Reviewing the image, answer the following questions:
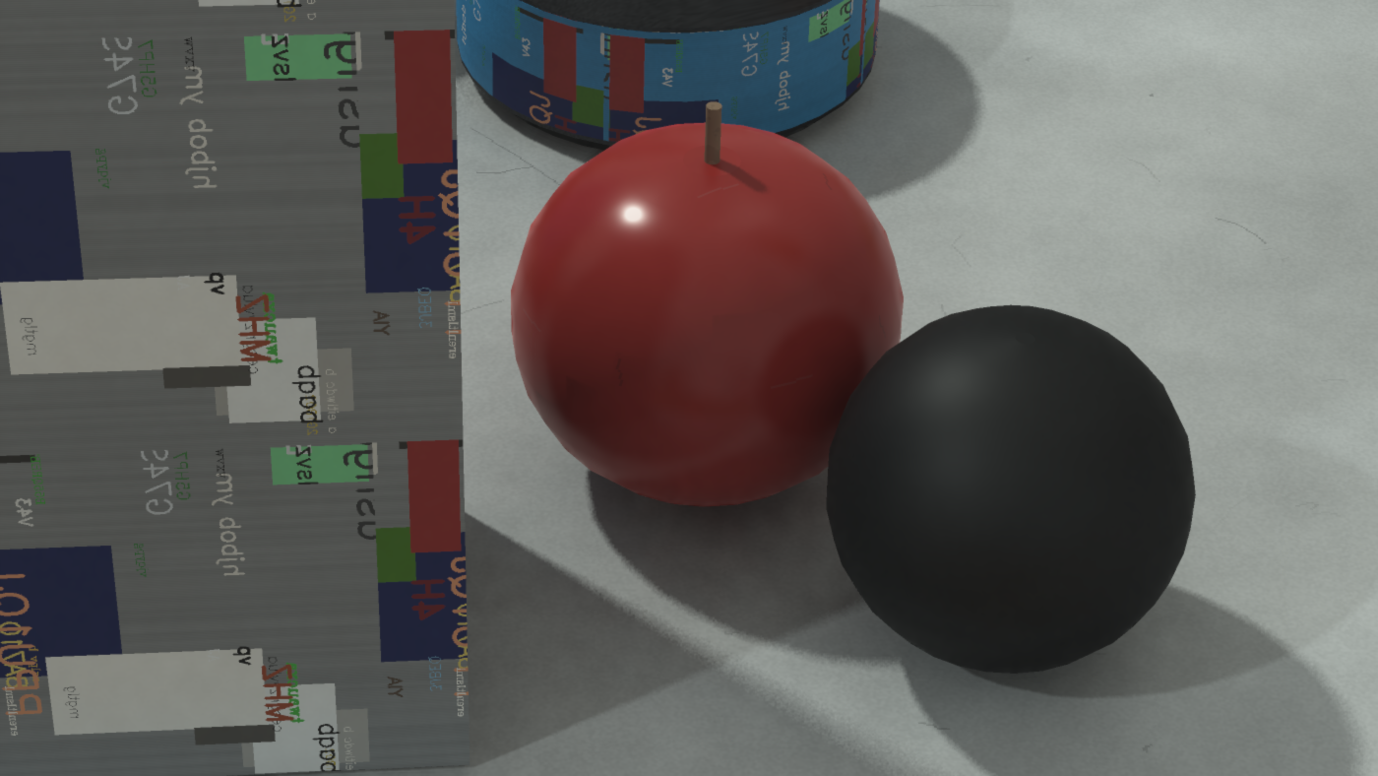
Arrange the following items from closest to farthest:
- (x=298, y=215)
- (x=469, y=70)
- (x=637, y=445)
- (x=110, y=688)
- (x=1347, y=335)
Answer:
(x=298, y=215) < (x=110, y=688) < (x=637, y=445) < (x=1347, y=335) < (x=469, y=70)

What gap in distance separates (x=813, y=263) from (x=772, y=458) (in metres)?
0.032

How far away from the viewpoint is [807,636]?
1.689 ft

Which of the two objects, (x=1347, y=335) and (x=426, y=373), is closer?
(x=426, y=373)

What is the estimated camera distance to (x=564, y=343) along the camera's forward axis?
51.2 cm

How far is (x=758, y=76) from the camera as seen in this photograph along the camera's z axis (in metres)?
0.618

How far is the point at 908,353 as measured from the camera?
1.610 feet

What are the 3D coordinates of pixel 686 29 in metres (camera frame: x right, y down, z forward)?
(0.000, -0.067, 0.608)

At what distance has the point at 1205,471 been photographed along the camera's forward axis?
1.812 feet

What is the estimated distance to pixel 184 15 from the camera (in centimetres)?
40.8

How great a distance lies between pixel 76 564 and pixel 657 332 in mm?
100

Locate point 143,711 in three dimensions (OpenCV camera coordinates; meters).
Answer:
(-0.080, 0.047, 0.475)

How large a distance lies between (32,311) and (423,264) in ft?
0.172

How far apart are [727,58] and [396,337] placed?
0.188 metres

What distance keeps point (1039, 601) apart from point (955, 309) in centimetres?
12.1

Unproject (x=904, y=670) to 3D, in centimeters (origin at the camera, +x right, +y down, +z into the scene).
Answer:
(3.4, 4.4, 50.9)

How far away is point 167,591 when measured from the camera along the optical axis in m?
0.462

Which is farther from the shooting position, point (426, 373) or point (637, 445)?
point (637, 445)

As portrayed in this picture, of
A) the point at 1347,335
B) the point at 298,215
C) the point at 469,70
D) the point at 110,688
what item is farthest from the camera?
the point at 469,70

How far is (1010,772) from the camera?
1.609 feet

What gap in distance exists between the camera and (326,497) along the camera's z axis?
17.92 inches

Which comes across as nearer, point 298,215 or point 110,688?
point 298,215

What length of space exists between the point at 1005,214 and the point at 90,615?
0.221 m
